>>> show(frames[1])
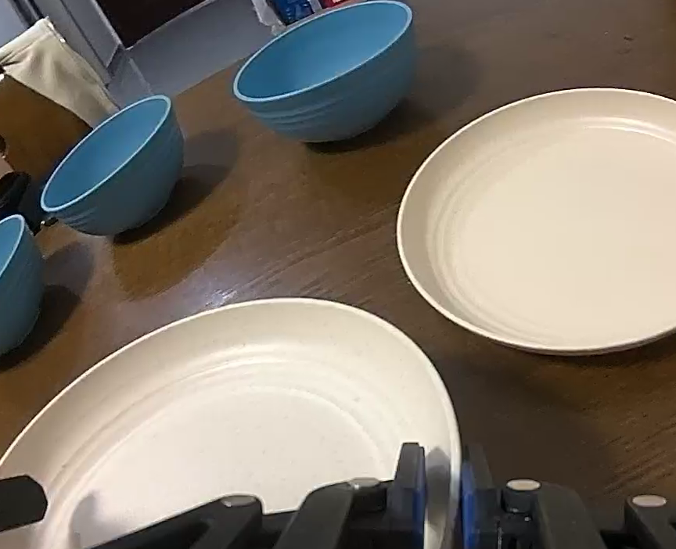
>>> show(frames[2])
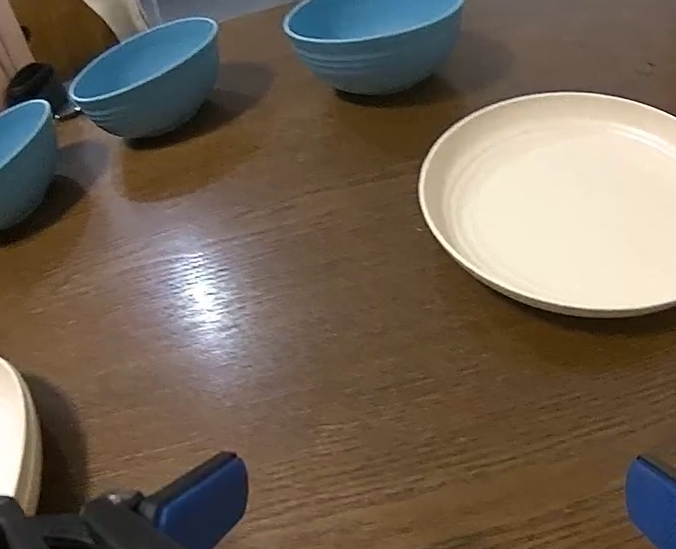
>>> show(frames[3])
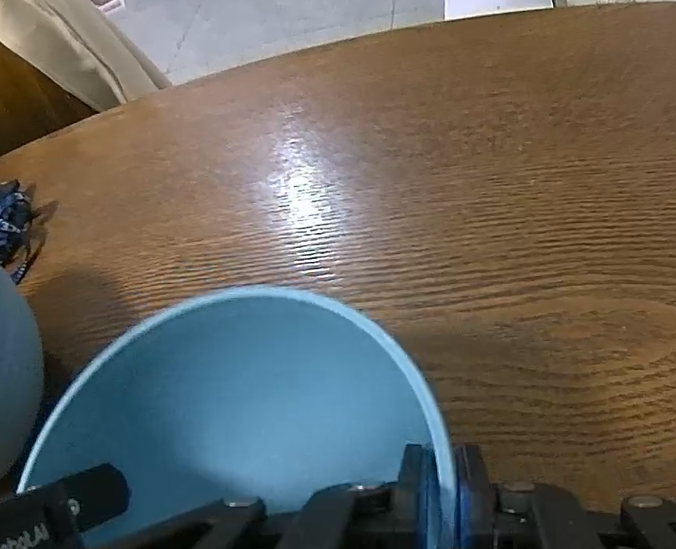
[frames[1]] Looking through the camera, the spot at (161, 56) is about 147.1 in away.
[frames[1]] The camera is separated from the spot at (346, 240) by 14.4 in.
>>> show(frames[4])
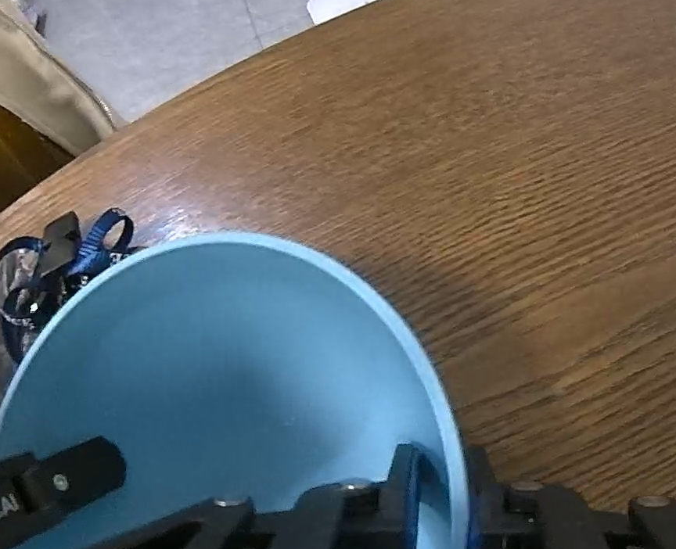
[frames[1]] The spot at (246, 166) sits 19.1 in from the camera.
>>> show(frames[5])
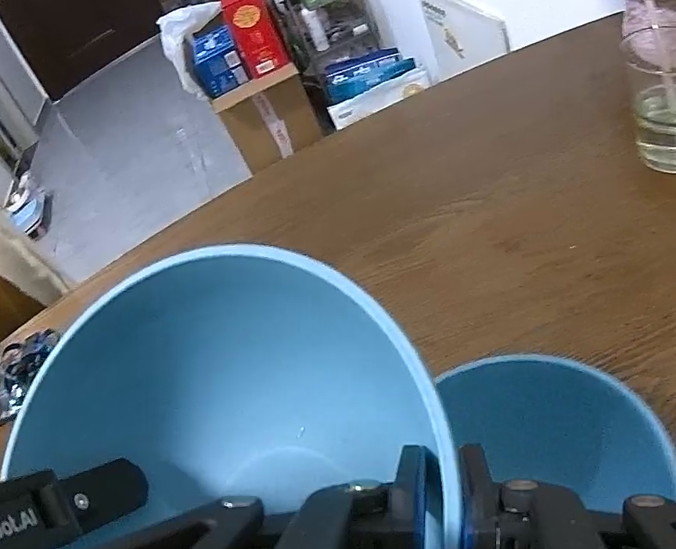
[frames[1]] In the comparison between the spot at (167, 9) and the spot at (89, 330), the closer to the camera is the spot at (89, 330).
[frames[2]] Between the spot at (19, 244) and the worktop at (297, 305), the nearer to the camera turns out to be the worktop at (297, 305).
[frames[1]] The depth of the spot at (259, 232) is 16.2 in.
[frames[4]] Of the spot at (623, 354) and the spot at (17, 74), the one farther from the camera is the spot at (17, 74).
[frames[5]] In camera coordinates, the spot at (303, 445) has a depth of 7.0 in.
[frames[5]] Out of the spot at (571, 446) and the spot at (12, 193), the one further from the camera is the spot at (12, 193).
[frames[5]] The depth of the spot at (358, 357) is 6.2 in.
